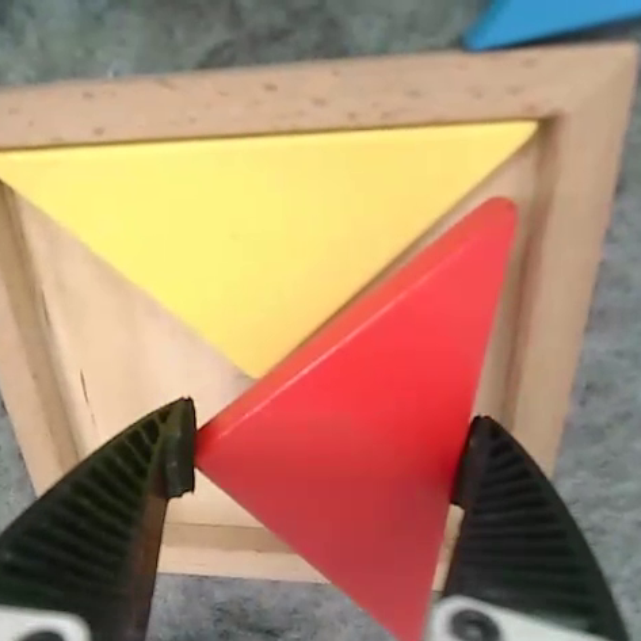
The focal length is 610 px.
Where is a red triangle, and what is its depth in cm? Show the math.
Pixel: (351, 500)
Edges: (261, 379), (467, 427)
Size in the image = √((467 - 261)² + (427 - 379)²) = 212 px
Actual size ≈ 4.1 cm
Distance = focal length · actual size / size in the image = 610 · 4.1 / 212 = 11.8 cm
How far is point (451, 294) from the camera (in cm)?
10.8
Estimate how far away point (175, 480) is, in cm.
11.0
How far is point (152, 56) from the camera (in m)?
0.126
